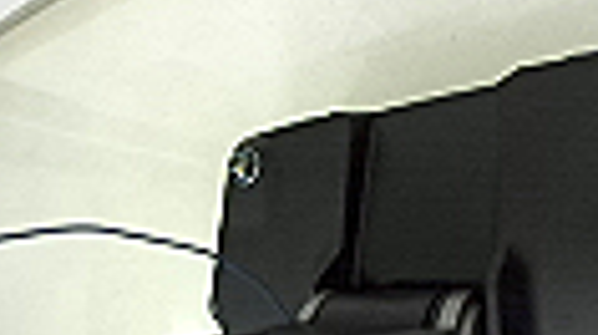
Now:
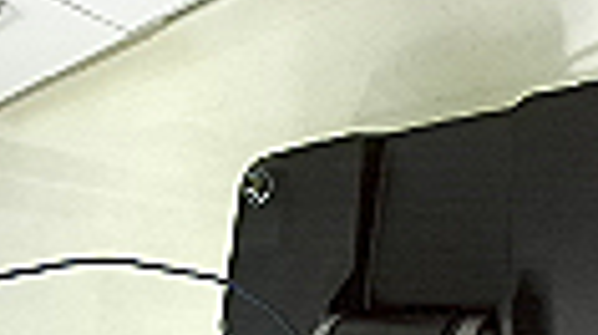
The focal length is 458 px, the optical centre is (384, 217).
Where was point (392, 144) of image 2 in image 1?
[378, 123]
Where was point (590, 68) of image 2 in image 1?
[576, 42]
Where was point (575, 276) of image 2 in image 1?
[559, 251]
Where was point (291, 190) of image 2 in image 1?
[278, 170]
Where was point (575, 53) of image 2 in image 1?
[561, 28]
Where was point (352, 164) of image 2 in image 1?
[338, 144]
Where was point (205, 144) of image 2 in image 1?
[190, 125]
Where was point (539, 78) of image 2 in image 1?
[526, 53]
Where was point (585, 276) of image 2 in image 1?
[569, 251]
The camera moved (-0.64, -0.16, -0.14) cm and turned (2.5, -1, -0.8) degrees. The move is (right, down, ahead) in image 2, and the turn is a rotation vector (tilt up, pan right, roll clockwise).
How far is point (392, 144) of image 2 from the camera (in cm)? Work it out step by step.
Match in image 1: (378, 123)
Lens distortion: small
Without the rotation = (378, 123) rotated by (-2.5, 1, 0.8) degrees = (387, 144)
Disparity in x = 387 - 392 = -5 px, too small to triangulate
Estimated depth ≈ 63.1 cm
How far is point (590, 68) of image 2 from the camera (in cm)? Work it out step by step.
Match in image 1: (576, 42)
Lens distortion: small
Without the rotation = (576, 42) rotated by (-2.5, 1, 0.8) degrees = (585, 66)
Disparity in x = 585 - 590 = -5 px, too small to triangulate
Estimated depth ≈ 73.3 cm
